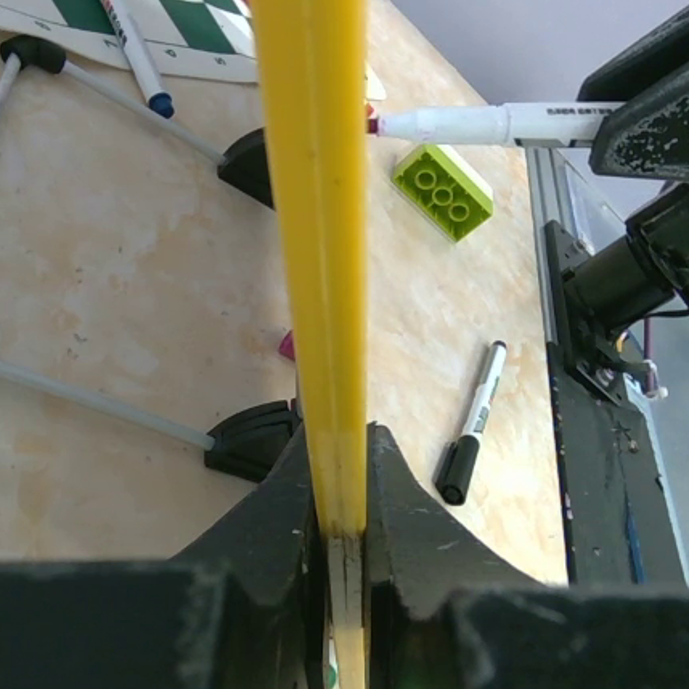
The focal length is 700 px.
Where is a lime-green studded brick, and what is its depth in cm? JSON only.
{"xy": [444, 185], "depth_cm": 46.1}
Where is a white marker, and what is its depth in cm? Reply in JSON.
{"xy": [538, 124], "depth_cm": 15.9}
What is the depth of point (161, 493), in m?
0.217
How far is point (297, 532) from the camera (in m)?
0.093
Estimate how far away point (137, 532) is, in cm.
20.5
